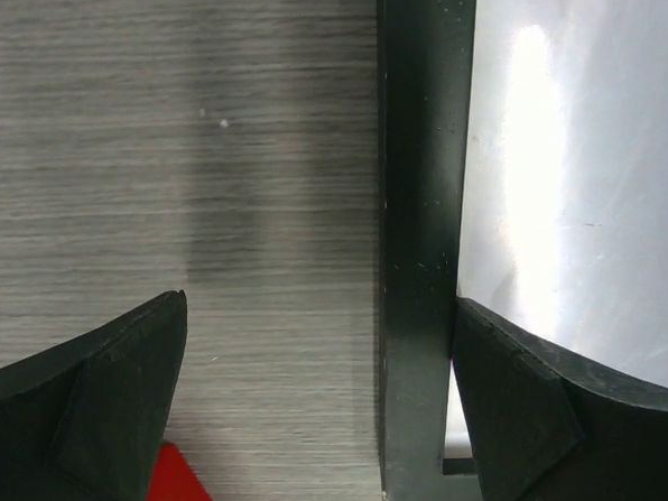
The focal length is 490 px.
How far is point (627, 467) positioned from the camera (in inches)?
2.47

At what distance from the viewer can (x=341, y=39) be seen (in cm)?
12.6

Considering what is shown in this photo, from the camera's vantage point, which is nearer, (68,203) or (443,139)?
(443,139)

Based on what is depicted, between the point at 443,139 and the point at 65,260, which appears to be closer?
the point at 443,139

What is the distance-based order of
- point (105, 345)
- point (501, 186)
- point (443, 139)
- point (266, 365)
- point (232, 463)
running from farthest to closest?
point (232, 463) → point (266, 365) → point (501, 186) → point (443, 139) → point (105, 345)

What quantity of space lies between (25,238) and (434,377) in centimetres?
13.5

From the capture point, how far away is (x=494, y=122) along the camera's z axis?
0.443 ft

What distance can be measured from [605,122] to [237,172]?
0.105 meters

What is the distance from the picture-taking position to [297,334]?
0.166 meters

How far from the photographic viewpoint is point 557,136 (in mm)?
137

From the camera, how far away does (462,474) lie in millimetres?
167

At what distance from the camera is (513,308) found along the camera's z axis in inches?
6.37

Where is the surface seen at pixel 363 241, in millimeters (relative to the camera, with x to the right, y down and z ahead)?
(9, -3, 151)

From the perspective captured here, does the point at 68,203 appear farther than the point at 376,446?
No

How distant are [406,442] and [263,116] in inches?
4.38

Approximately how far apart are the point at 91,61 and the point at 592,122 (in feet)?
0.453

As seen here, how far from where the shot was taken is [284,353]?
170 mm

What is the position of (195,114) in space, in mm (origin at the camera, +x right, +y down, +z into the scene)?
(-39, -38, 134)

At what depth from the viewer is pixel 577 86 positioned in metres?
0.131

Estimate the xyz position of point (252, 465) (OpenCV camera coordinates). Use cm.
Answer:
(-3.3, 8.7, 19.4)

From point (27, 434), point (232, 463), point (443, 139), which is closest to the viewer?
point (27, 434)

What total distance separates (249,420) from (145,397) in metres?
0.076

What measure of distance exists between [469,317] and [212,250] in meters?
0.080
